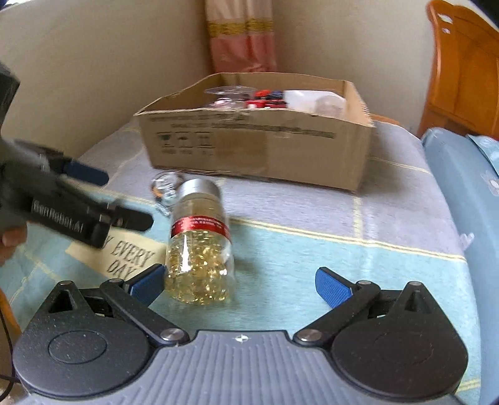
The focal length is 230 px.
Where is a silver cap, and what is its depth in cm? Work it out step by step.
Pixel: (196, 186)
Opposite edges: (177, 189), (219, 188)
Span in pixels = √((219 − 177)² + (189 − 188)²) = 42 px
Real span ≈ 3.2 cm
Depth = focal length × real span / span in pixels = 230 × 3.2 / 42 = 17.5 cm
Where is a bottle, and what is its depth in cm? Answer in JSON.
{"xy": [200, 260], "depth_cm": 11.8}
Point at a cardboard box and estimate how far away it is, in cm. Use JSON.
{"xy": [283, 144], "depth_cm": 20.9}
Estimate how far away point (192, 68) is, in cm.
68.9
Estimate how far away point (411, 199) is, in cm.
21.8
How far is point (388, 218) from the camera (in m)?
0.199
